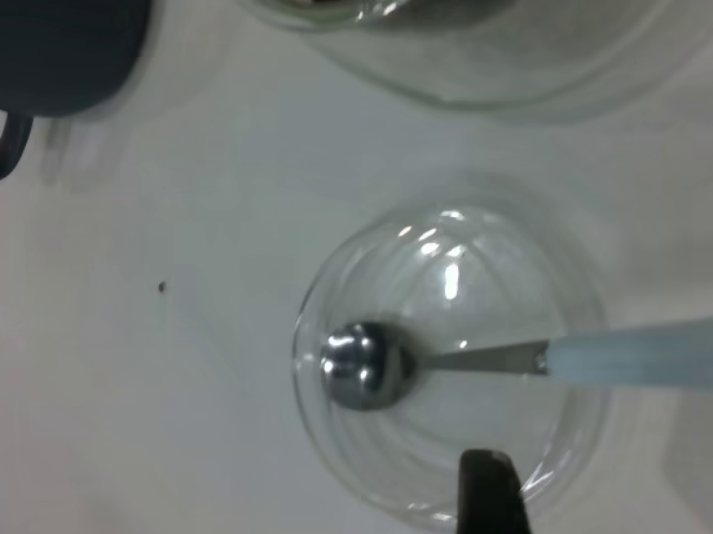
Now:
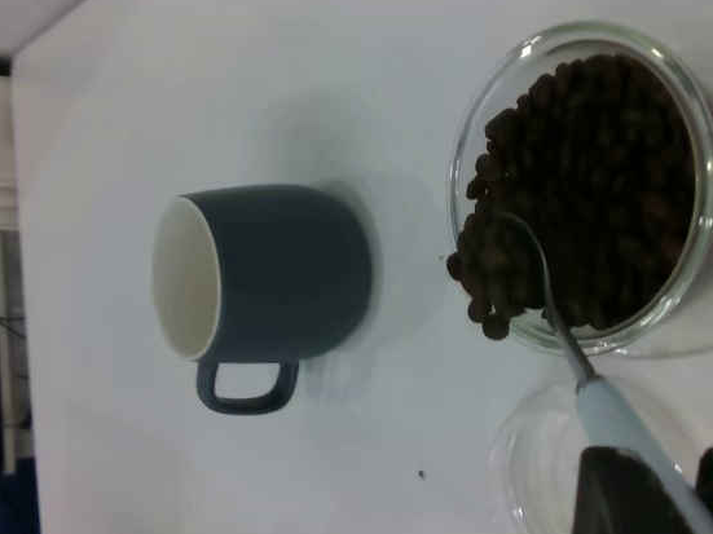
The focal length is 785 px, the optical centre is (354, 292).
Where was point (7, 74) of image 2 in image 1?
out of view
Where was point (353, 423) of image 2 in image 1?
[89, 217]
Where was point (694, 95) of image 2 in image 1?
out of view
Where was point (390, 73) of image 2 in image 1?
out of view
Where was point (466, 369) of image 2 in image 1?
[239, 152]
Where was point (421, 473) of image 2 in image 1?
[161, 286]
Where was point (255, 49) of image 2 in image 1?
out of view
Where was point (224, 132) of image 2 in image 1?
out of view
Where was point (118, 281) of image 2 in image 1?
out of view
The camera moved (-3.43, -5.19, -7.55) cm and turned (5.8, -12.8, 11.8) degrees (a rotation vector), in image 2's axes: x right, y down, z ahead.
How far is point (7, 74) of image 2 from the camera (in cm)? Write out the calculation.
Match in image 1: out of view, so can't triangulate
Depth ≈ 88.8 cm
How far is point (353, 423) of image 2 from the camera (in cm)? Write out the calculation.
Match in image 1: (89, 217)
Lens distortion: small
Corrected for the turn = (89, 217) rotated by (-5.8, 12.8, -11.8) degrees = (272, 334)
Parallax in y = 334 - 423 = -89 px
Pixels from centre = 334 - 292 = 42 px
Depth = (focal length × move down - pixels from centre × move ahead) / parallax = (785 × (-5.19) - 42 × (-7.55)) / (-89) = (-4074.15 - (-317.1)) / (-89) = -3757.05 / (-89) = 42.2 cm
